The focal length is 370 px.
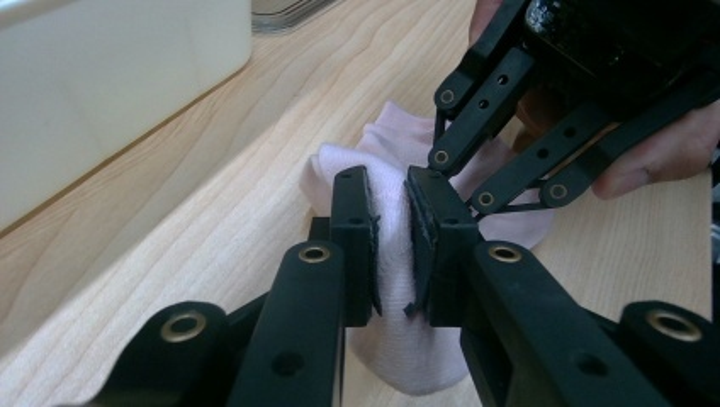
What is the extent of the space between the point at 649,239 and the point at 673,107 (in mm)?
104

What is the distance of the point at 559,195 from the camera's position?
0.407ft

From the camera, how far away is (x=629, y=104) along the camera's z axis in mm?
119

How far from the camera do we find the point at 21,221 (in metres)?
0.147

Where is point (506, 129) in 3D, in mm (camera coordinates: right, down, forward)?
(89, -45, 223)

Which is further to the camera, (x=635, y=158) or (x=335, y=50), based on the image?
(x=335, y=50)

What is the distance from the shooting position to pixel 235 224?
0.527 feet

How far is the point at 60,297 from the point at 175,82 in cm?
10.4

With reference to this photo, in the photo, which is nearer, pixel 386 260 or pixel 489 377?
pixel 489 377

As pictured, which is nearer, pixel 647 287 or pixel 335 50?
pixel 647 287

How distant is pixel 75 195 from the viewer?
0.515ft

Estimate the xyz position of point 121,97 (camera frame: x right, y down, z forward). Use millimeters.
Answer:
(-100, -44, 153)

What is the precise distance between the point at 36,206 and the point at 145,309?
64 millimetres

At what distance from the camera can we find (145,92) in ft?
0.533

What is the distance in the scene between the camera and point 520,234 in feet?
0.586

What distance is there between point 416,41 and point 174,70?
0.550 ft

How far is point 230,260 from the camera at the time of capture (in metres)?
0.151
